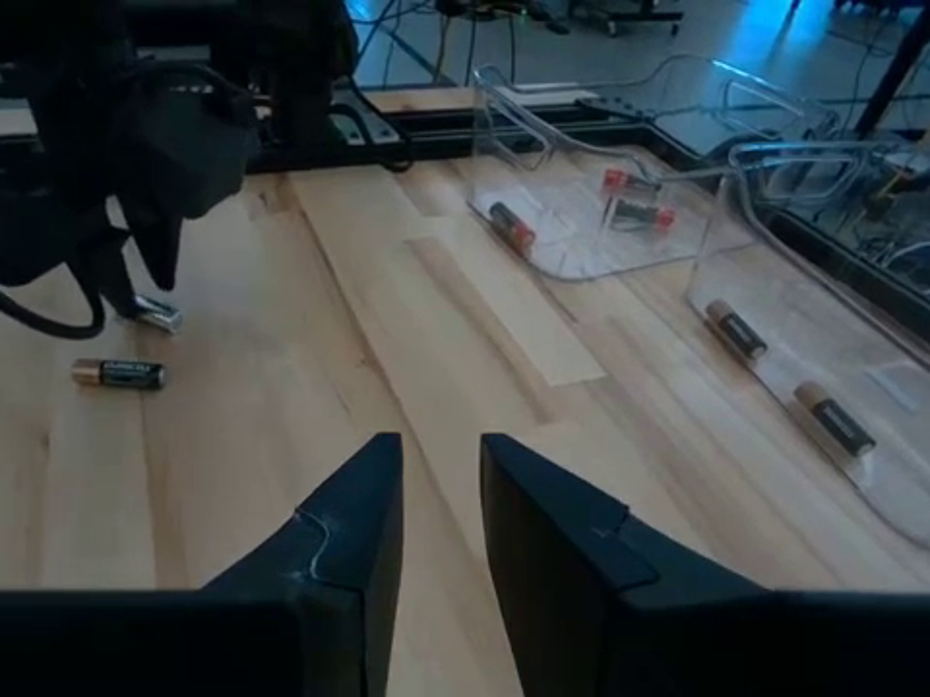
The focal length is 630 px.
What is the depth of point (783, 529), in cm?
31.2
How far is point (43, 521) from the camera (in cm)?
28.6
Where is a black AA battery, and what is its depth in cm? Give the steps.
Pixel: (839, 424)
Edge pixels: (800, 384), (867, 451)
Apparent span = sqrt((867 - 800)^2 + (451 - 384)^2) = 95 px
Actual span: about 5.2 cm
Distance from the camera = focal length * actual span / apparent span = 630 * 5.2 / 95 = 34.5 cm
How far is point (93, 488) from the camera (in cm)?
30.2
